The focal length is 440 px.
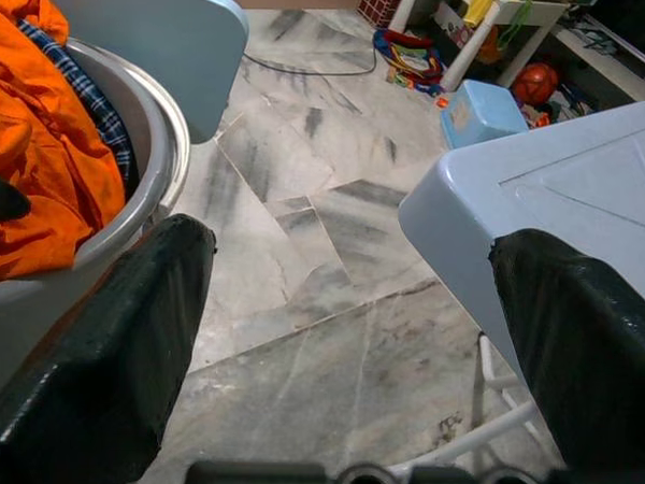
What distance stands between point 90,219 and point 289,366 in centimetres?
62.2

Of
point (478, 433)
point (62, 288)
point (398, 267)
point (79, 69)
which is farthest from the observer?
point (398, 267)

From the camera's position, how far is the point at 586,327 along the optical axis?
6.9cm

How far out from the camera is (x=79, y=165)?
395 millimetres

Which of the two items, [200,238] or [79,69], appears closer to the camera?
[200,238]

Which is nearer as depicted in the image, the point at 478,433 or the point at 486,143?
the point at 486,143

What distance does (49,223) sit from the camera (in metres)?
0.34

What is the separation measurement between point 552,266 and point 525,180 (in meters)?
0.17

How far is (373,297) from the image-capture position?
1.10 meters

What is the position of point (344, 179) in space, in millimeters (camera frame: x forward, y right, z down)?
(1319, 66, -192)

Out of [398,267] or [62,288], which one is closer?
[62,288]

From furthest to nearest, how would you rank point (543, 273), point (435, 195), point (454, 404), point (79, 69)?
point (454, 404), point (79, 69), point (435, 195), point (543, 273)

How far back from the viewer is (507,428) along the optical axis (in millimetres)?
691

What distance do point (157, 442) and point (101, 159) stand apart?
0.42 m

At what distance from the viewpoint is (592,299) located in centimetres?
6.9

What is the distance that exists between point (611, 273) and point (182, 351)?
78 millimetres

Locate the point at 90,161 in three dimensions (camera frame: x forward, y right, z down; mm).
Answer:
(413, -222, -77)

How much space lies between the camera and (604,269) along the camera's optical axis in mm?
73

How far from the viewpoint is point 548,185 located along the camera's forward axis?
0.24 m

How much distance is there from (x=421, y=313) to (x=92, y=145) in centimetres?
88.8

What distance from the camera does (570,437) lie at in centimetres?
7.6

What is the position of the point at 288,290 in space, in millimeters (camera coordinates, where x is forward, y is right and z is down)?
(1036, -81, 115)

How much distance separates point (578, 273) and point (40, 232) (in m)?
0.35
